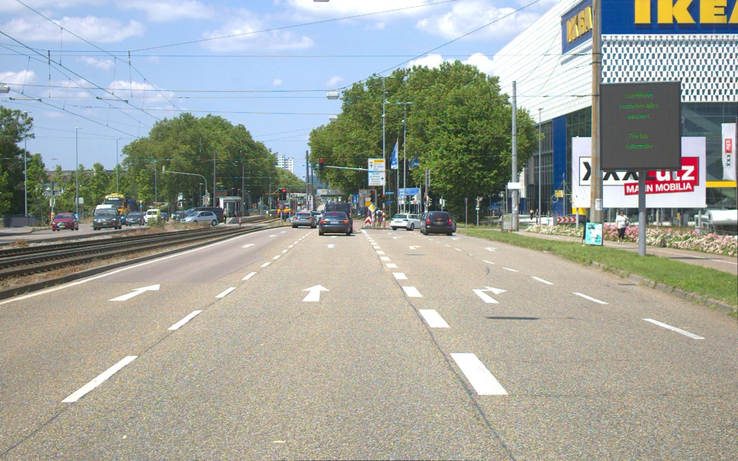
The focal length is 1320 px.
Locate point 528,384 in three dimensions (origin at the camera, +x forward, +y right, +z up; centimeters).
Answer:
(1125, 138, -135)

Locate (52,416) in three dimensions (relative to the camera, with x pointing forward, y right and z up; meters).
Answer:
(9.40, -2.24, -1.35)

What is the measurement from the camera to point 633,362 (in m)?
13.1

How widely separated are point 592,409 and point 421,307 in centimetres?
979

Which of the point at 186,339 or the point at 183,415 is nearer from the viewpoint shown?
the point at 183,415

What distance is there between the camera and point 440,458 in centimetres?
794

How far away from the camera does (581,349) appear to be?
46.6 feet

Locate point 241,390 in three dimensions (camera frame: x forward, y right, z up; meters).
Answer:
(10.81, -1.03, -1.34)

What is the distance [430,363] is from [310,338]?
269 cm

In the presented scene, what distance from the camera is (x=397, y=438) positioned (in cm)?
871

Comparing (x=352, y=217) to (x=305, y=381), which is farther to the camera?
(x=352, y=217)

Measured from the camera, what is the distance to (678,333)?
16.5m

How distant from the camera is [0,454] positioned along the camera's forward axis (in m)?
8.08

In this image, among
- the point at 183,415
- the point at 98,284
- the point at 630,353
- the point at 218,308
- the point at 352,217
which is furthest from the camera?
the point at 352,217

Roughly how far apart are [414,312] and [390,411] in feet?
29.7

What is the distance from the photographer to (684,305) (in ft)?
70.6

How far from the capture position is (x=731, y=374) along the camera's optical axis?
12.3 metres

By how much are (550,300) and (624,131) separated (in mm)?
19710

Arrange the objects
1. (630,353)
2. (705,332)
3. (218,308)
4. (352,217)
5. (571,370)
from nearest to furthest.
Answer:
(571,370)
(630,353)
(705,332)
(218,308)
(352,217)

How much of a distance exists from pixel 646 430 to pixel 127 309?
38.1ft

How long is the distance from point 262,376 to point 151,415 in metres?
2.20

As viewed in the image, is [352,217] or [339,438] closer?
[339,438]

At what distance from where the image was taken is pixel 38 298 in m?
21.5
